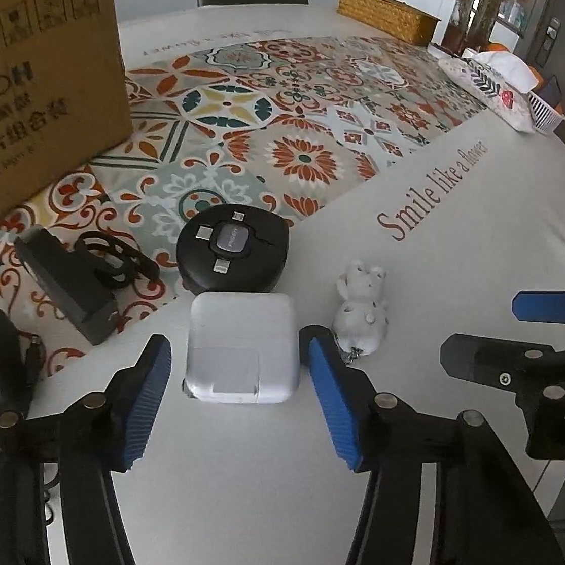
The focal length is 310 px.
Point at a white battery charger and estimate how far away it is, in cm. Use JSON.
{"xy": [244, 342], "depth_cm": 11.7}
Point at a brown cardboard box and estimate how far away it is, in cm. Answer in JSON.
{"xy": [2, 92], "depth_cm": 11.9}
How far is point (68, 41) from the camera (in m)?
0.129
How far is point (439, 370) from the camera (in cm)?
14.2
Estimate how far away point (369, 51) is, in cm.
42.6
